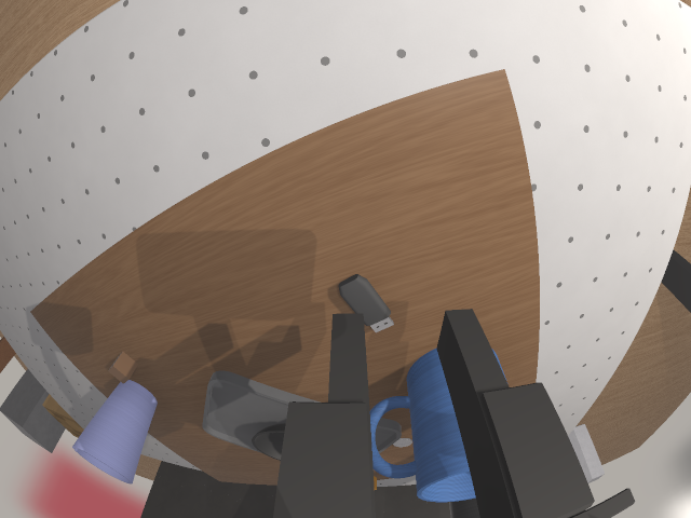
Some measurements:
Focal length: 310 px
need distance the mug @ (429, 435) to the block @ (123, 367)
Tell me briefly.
Measured in 3D, the distance from the mug @ (429, 435) to the block @ (123, 367) is 28.9 centimetres.

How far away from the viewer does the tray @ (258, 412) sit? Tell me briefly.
The distance from the camera to the tray @ (258, 412) is 27.7 centimetres.

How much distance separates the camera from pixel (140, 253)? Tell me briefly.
Looking through the camera, pixel (140, 253) is about 18.9 centimetres away.

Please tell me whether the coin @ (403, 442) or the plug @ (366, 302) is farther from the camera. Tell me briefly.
Looking at the coin @ (403, 442) and the plug @ (366, 302), the one further back is the coin.

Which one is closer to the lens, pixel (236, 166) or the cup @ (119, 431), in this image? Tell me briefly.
Of pixel (236, 166) and the cup @ (119, 431), the lower depth value goes to pixel (236, 166).

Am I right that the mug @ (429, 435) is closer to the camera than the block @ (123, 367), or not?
yes

